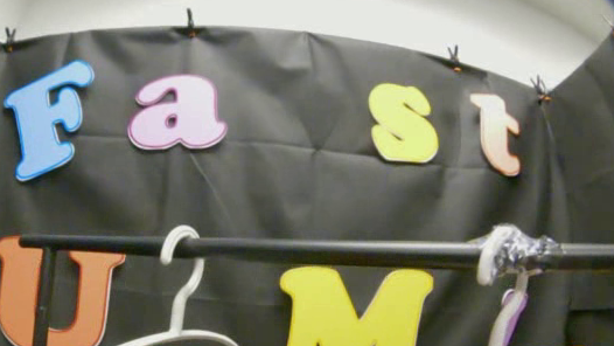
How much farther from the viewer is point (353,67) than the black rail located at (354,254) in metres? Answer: 0.703m
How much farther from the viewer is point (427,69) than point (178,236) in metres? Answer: 0.739m
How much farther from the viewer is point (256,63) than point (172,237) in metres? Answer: 0.628m
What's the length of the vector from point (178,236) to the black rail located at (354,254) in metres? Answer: 0.123m
